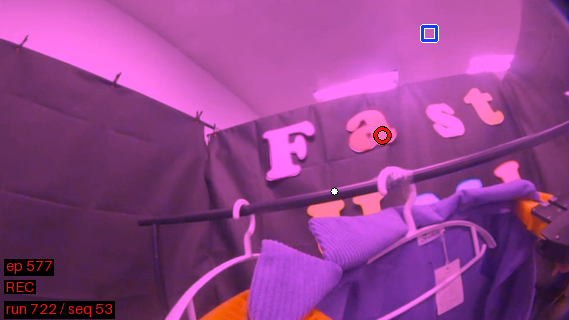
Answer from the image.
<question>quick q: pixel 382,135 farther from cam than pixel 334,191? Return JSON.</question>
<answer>{"answer": true}</answer>
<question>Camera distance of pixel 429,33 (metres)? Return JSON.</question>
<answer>{"answer_m": 1.801}</answer>
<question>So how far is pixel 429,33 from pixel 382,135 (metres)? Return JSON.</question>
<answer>{"answer_m": 1.946}</answer>
